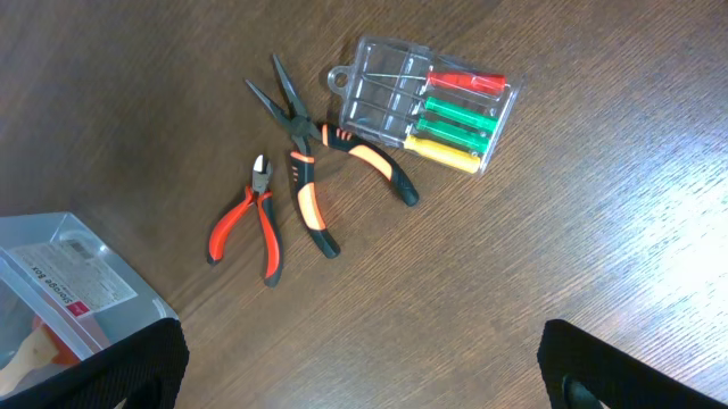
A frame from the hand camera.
Q: gripper has to go right for the printed label?
Options: Yes | No
A: No
Q: How much approach distance remains between the fingertips and the printed label?
Options: 7 inches | 4 inches
A: 7 inches
